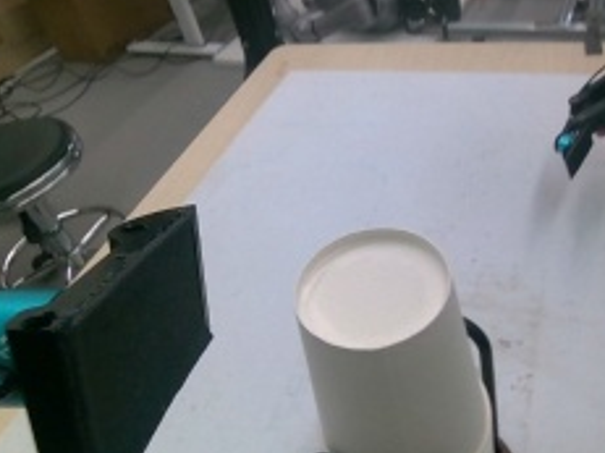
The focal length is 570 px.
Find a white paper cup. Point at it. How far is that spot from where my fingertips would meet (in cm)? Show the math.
Where the fingertips would meet: at (436, 268), depth: about 11.4 cm
White paper cup: at (402, 399), depth: about 18.9 cm
Forward = object depth - fingertip depth = 18.9 - 11.4 = 7.5 cm
Right of the fingertips: about -0.5 cm
Down from the fingertips: about 4.9 cm
Distance = sqrt(forward^2 + right^2 + down^2) = sqrt(7.5^2 + (-0.5)^2 + 4.9^2) = 9.0 cm
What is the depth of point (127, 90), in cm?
218.3
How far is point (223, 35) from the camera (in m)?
2.378
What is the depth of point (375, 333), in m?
0.180
